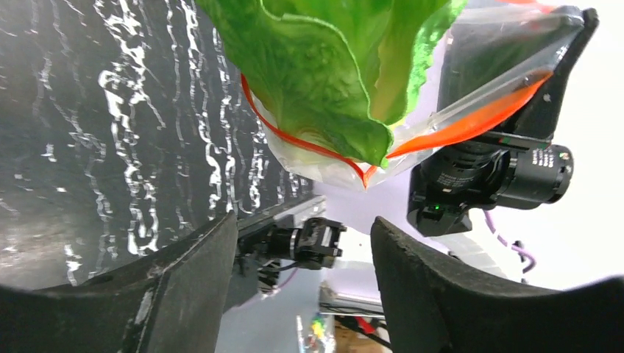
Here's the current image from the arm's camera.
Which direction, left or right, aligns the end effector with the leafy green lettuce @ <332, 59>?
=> right
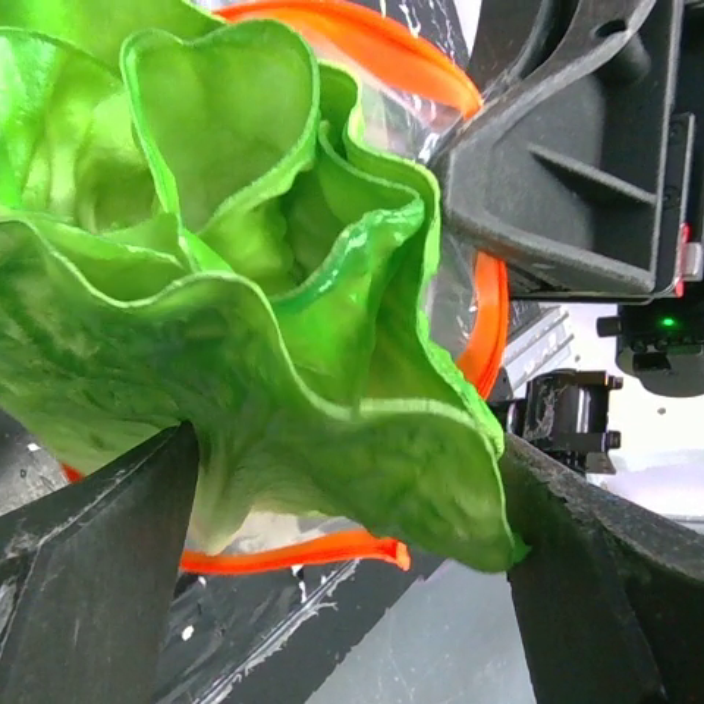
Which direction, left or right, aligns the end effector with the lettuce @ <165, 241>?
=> left
